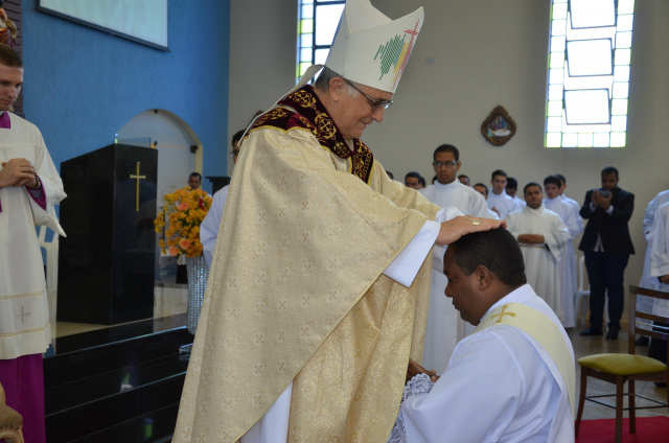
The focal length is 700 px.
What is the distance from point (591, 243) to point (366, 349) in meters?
6.80

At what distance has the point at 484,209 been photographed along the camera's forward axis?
5676 mm

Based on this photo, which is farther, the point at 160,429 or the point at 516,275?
the point at 160,429

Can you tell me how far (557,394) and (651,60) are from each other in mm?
9641

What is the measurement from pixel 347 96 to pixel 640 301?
4.91m

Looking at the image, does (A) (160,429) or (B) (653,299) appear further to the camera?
(B) (653,299)

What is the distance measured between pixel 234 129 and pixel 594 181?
251 inches

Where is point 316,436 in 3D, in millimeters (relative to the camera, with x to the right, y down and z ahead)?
(-56, 652, 2111)

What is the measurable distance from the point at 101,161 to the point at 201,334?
3.95 meters

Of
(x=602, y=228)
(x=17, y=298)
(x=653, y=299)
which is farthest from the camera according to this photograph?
(x=602, y=228)

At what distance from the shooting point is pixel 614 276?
27.1ft

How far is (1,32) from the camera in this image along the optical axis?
412 centimetres

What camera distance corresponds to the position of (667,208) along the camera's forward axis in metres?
5.89

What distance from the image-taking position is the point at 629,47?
10.3 m

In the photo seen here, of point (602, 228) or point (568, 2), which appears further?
point (568, 2)

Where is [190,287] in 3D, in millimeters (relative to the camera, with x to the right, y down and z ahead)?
(-1157, 535, 5598)

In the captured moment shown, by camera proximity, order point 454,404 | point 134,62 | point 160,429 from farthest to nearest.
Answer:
point 134,62
point 160,429
point 454,404

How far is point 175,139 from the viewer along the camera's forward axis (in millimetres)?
11758

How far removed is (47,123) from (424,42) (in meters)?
6.13

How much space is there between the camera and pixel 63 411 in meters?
3.96

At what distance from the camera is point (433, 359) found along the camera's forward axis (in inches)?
196

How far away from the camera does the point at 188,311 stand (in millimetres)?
5559

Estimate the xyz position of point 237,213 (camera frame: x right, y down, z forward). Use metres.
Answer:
(-0.31, -0.02, 2.20)
